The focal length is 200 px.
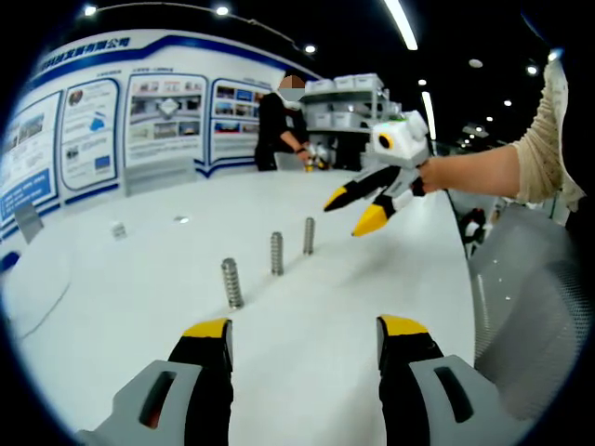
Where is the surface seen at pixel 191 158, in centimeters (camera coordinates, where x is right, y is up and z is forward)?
(-61.0, 38.5, 92.9)

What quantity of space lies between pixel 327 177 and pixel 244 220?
2.672 feet

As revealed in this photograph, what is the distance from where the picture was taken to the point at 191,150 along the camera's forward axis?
179.9cm

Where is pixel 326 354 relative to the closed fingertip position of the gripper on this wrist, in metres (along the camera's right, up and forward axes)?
(0.019, -0.052, 0.030)

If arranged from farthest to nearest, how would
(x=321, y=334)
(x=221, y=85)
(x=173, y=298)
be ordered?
(x=221, y=85), (x=173, y=298), (x=321, y=334)

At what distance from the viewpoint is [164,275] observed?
225 mm

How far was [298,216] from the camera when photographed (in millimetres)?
471

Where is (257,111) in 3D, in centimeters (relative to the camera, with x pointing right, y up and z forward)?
(-58.3, 154.2, 226.6)

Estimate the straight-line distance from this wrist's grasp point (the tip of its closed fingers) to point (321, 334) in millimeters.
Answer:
69

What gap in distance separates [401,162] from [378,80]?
260.7 cm

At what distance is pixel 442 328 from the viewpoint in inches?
6.15

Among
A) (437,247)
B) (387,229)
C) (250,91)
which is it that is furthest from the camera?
(250,91)

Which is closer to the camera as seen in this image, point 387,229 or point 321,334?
point 321,334

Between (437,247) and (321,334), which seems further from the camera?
(437,247)

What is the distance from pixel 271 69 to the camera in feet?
7.02

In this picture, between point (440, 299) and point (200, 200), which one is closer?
point (440, 299)

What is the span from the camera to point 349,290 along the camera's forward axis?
229 millimetres

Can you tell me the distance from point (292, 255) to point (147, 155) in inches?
80.32

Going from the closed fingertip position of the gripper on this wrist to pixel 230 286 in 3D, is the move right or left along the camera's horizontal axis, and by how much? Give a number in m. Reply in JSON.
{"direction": "left", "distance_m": 0.073}

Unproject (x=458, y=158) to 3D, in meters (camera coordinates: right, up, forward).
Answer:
(0.249, 0.109, 0.223)

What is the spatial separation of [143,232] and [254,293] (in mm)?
327

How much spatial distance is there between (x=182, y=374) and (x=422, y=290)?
0.27m

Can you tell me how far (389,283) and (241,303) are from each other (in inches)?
7.41

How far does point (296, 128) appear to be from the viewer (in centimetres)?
137.0

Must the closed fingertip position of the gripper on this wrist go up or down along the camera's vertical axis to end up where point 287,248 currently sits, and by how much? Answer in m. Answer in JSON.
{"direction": "up", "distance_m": 0.024}

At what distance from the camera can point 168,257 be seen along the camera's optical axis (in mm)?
267

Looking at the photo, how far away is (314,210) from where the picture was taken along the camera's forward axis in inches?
20.75
